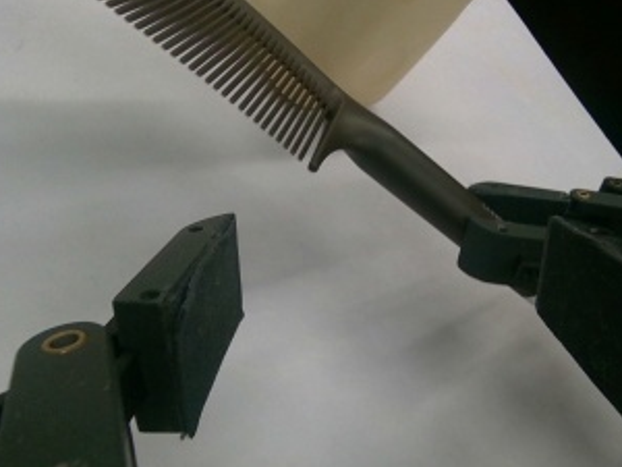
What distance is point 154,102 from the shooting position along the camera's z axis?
211 millimetres

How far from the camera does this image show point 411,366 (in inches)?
8.24

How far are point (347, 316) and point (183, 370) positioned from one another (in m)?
0.140

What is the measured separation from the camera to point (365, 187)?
25.4 centimetres

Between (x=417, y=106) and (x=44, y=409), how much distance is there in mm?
315

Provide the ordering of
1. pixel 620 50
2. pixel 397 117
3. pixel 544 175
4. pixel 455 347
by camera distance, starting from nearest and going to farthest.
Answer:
1. pixel 455 347
2. pixel 397 117
3. pixel 544 175
4. pixel 620 50

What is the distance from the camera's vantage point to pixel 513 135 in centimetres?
38.1

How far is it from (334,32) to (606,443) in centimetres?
27.4

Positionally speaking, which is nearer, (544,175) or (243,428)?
(243,428)

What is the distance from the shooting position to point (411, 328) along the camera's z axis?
0.220 m

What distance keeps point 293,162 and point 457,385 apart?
0.139 meters

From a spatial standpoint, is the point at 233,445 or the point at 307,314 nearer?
the point at 233,445

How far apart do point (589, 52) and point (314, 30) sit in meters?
1.145

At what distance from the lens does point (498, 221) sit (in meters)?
0.160

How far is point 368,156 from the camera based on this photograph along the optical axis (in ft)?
0.505

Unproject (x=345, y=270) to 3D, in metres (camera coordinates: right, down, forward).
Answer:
(0.017, 0.018, 0.217)

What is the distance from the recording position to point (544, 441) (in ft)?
0.747

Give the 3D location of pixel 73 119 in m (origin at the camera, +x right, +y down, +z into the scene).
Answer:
(-0.094, -0.046, 0.187)

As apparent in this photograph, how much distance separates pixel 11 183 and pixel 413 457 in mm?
187

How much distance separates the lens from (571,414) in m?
0.247

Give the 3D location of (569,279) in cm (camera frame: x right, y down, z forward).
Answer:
(5.5, 1.0, 9.2)

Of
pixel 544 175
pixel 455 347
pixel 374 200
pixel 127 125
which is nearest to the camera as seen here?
pixel 127 125

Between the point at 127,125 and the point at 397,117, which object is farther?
the point at 397,117
